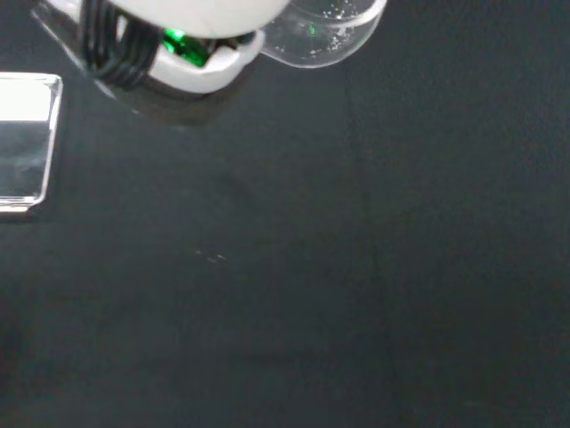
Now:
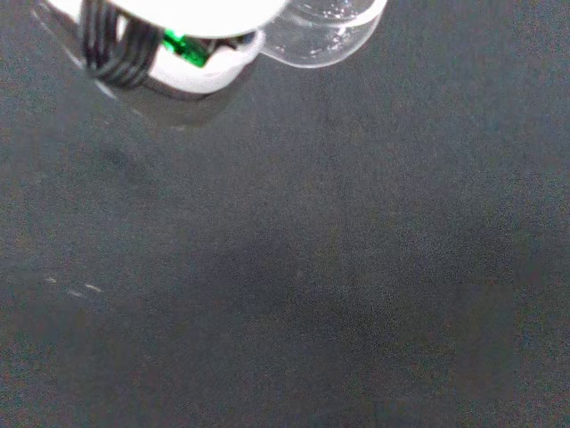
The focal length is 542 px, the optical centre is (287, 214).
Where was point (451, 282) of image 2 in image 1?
[438, 258]
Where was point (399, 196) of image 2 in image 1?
[406, 205]
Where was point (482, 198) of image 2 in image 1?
[460, 206]
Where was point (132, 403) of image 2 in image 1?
[249, 322]
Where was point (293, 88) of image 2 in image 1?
[337, 135]
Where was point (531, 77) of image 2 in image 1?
[495, 127]
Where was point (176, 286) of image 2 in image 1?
[270, 257]
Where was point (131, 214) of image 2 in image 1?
[241, 214]
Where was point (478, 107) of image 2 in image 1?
[459, 147]
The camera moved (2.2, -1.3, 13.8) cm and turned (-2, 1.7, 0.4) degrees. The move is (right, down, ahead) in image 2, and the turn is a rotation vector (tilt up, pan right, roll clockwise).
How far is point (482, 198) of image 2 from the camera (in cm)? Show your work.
In image 1: (460, 206)
Lens distortion: small
Without the rotation = (460, 206) rotated by (2, -1.7, -0.4) degrees = (443, 186)
Parallax in x = 443 − 482 = -39 px
Pixels from centre = 443 − 287 = 156 px
Depth = (focal length × move right − pixels from centre × move ahead) / parallax = (542 × 2.2 − 156 × 13.8) / (-39) = (1192.4 − 2152.8) / (-39) = -960.4 / (-39) = 24.6 cm
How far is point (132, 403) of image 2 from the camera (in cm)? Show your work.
In image 1: (249, 322)
Lens distortion: small
Without the rotation = (249, 322) rotated by (2, -1.7, -0.4) degrees = (234, 303)
Parallax in x = 234 − 132 = 102 px
Pixels from centre = 234 − 287 = -53 px
Depth = (focal length × move right − pixels from centre × move ahead) / parallax = (542 × 2.2 − (-53) × 13.8) / 102 = (1192.4 − (-731.4)) / 102 = 1923.8 / 102 = 18.9 cm
